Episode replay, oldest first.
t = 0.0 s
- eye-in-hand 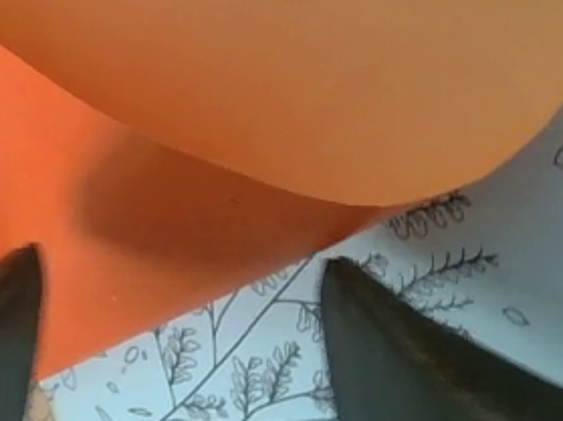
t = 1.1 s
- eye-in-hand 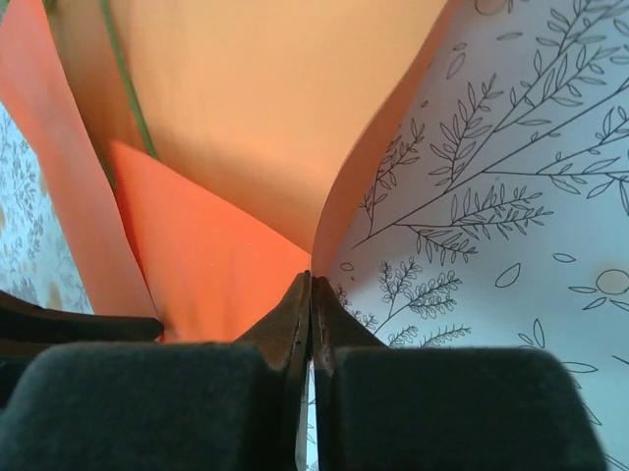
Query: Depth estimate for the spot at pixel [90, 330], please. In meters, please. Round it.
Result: 0.27 m
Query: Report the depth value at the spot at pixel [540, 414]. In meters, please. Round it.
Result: 0.03 m
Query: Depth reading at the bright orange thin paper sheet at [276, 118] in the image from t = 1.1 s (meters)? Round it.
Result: 0.19 m
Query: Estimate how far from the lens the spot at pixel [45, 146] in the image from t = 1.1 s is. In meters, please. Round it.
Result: 0.37 m
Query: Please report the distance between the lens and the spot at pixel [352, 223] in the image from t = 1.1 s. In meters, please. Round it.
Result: 0.17 m
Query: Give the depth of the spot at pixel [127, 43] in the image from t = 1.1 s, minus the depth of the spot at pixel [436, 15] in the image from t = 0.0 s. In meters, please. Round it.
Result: 0.13 m
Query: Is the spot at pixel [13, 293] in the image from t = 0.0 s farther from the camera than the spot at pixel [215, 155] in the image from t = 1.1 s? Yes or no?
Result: no
